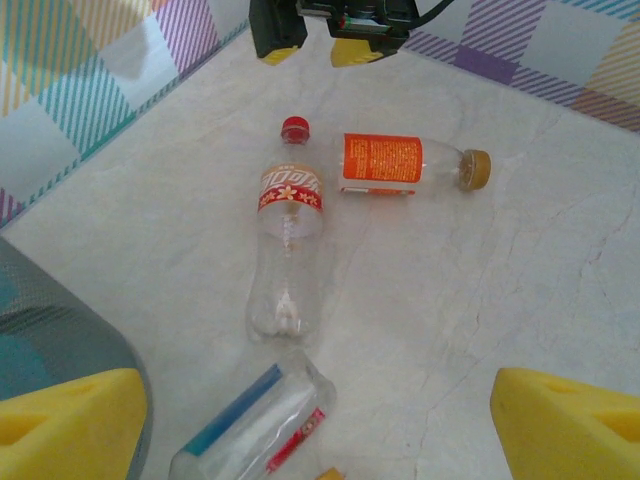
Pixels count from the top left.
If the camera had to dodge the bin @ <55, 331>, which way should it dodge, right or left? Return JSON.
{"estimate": "right"}
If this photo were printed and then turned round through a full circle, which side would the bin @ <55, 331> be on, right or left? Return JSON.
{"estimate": "left"}
